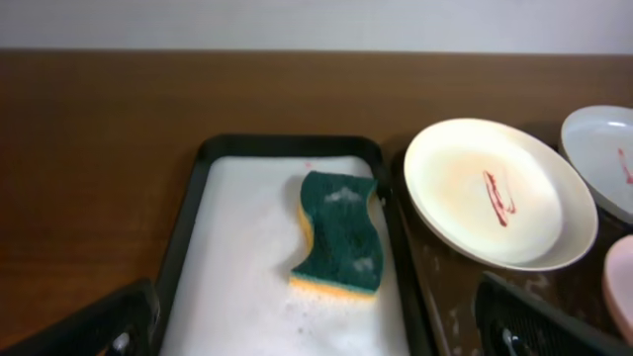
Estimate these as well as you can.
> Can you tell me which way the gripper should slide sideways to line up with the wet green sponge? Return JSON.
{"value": "right"}
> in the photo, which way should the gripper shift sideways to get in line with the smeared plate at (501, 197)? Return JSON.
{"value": "right"}
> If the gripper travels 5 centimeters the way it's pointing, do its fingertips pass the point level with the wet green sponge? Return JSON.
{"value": false}
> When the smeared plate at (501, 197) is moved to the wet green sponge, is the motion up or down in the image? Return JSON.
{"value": "down"}
